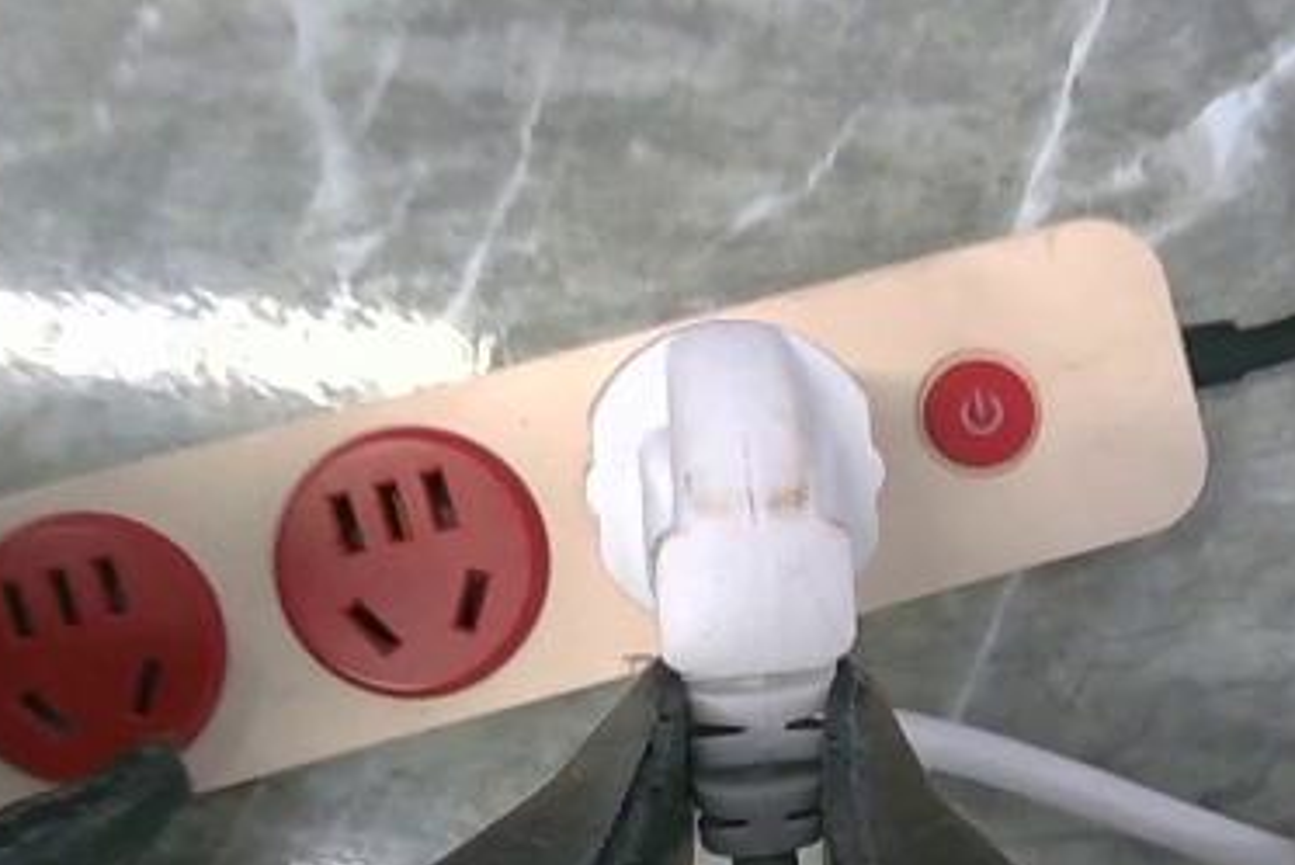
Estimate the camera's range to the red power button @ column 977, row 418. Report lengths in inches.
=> Around 7.4 in.
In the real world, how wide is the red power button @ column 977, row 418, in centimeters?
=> Around 1.6 cm, I'd say.
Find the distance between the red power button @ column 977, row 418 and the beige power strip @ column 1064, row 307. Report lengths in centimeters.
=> roughly 2.0 cm
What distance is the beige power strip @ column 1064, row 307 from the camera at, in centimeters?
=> About 19.1 cm.
